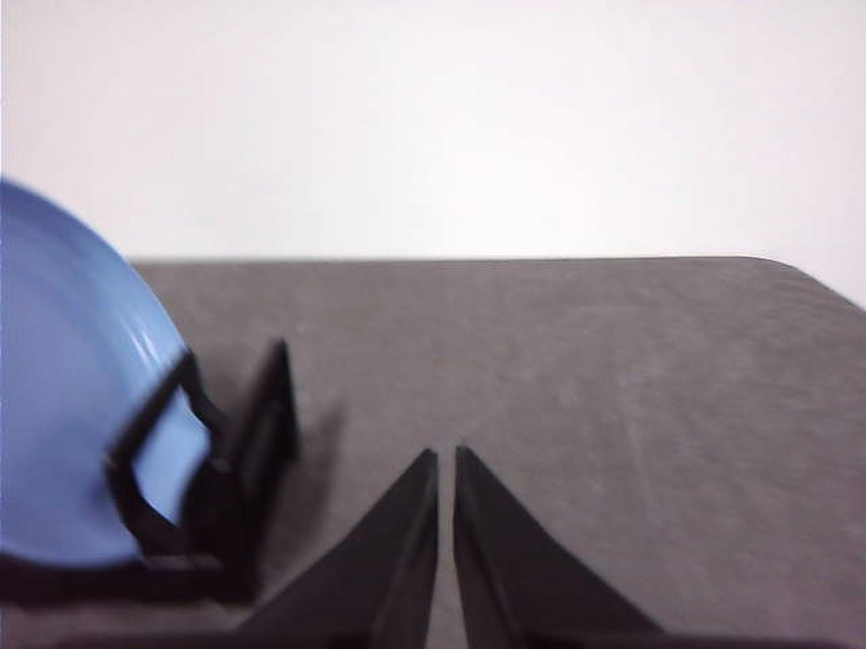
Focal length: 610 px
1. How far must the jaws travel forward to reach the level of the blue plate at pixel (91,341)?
Approx. 22.6 cm
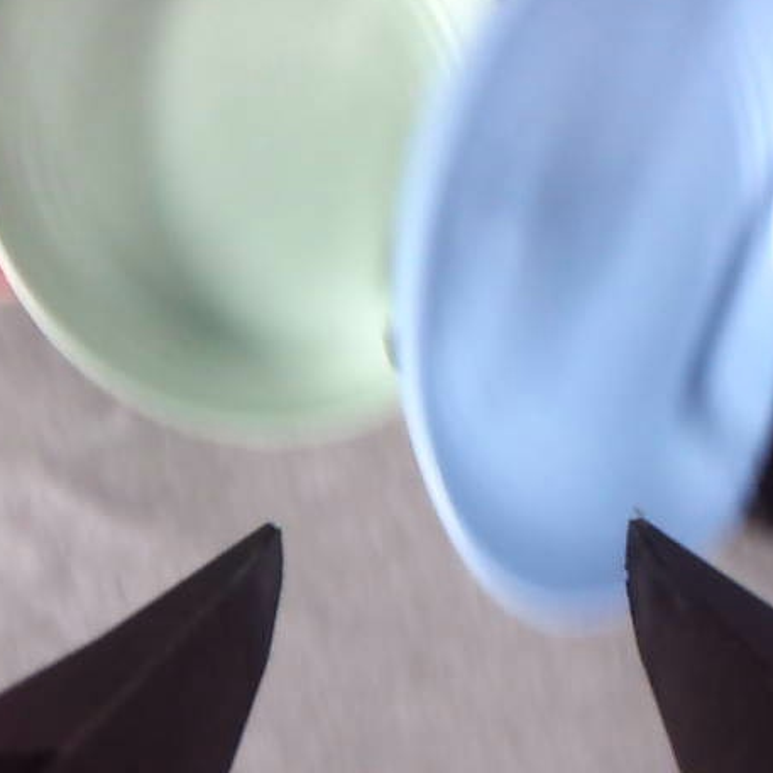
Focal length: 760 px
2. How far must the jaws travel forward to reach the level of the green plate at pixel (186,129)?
Approx. 17.4 cm
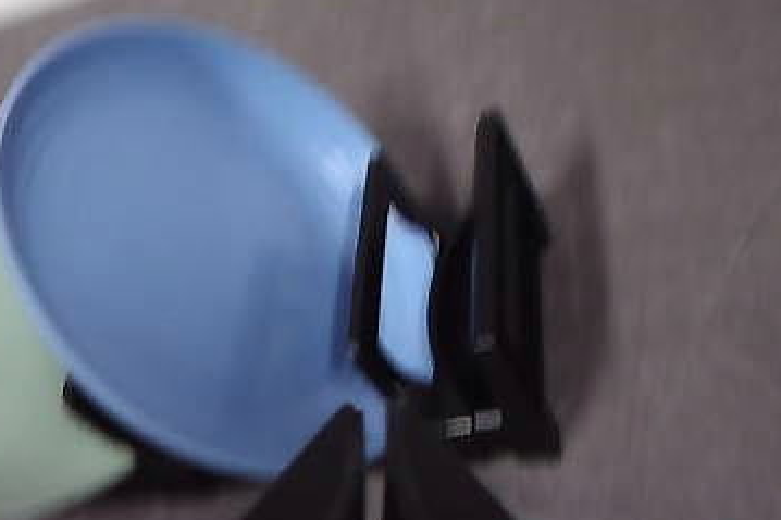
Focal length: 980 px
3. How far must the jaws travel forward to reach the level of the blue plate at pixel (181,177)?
Approx. 27.7 cm
